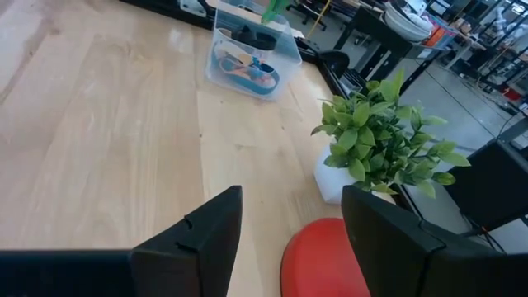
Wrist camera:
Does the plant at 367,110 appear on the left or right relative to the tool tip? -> Right, as far as I can tell.
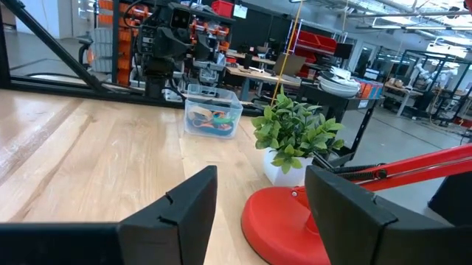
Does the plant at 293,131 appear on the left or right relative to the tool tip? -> Right, as far as I can tell.
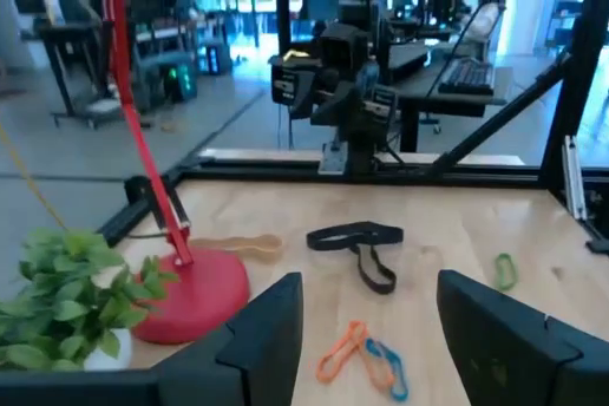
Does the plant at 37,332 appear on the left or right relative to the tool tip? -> Left, as far as I can tell.
